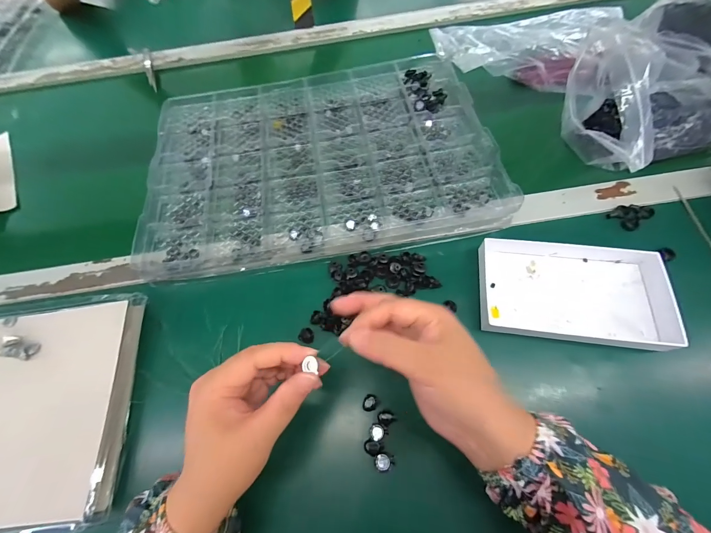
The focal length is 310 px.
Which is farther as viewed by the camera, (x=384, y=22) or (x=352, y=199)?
(x=384, y=22)

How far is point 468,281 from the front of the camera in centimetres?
34.8

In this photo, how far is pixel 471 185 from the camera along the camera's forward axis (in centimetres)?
37.8

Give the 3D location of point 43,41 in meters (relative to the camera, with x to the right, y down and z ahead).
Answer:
(-0.716, -0.516, 0.702)

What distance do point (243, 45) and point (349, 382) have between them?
25.46 inches

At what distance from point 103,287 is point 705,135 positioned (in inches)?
30.40

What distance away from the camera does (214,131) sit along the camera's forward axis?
1.512ft

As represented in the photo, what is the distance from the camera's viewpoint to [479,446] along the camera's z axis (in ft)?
0.629

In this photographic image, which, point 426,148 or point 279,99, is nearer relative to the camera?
point 426,148

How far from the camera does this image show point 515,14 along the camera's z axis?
0.573 metres

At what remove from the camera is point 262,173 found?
417 millimetres

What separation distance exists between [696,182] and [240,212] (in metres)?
0.583

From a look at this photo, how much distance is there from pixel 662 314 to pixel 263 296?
0.414 meters

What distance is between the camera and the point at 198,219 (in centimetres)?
38.4

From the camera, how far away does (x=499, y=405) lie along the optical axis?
0.608 feet

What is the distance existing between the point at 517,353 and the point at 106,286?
0.478m

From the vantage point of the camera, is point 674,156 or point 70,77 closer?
point 674,156

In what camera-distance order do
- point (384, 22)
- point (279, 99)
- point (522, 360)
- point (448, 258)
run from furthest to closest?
point (384, 22) → point (279, 99) → point (448, 258) → point (522, 360)

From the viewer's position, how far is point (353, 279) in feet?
1.154

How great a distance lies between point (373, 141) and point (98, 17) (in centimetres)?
85.4

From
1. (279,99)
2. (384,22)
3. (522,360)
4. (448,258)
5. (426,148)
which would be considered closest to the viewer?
(522,360)

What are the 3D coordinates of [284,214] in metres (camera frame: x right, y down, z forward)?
(-0.089, -0.065, 0.381)

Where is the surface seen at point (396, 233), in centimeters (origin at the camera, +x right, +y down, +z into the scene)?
(4.9, -4.0, 36.7)
